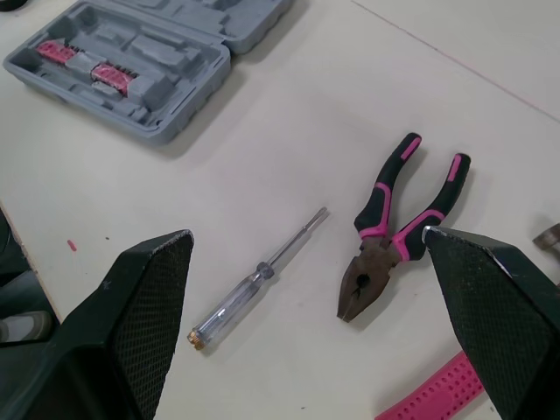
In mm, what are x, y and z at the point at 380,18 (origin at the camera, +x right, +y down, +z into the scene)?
(102, -196, 351)

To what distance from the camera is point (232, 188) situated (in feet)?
0.878

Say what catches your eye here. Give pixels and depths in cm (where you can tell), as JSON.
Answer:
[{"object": "pliers", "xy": [374, 260], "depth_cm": 22.0}, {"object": "clear-handled screwdriver", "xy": [259, 280]}]

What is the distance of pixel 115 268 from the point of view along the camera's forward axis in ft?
0.232

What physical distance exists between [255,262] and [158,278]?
0.167m

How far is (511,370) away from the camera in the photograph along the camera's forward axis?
0.066 meters

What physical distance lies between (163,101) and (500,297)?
30.5 cm

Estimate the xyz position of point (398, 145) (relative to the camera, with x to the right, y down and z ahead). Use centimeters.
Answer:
(9.0, -4.9, 26.4)

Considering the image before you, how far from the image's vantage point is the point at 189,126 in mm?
298

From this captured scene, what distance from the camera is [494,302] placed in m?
0.070

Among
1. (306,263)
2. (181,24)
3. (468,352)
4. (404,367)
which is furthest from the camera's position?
(181,24)

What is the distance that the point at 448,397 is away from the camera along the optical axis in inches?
7.30

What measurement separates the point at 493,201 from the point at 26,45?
1.438 ft

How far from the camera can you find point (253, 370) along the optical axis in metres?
0.209

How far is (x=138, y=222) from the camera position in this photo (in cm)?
25.6

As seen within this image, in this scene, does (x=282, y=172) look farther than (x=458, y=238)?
Yes

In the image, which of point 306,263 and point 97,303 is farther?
point 306,263

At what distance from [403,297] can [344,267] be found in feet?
0.138
